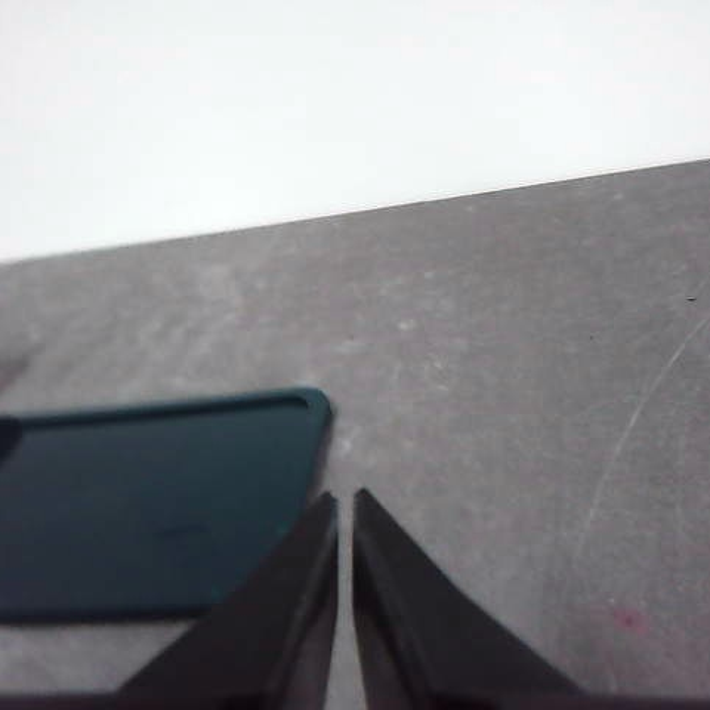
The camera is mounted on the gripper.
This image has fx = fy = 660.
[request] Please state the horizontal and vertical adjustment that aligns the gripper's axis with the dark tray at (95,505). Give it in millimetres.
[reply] 132 millimetres left / 133 millimetres down
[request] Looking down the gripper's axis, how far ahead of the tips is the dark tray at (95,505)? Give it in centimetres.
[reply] About 19.9 centimetres
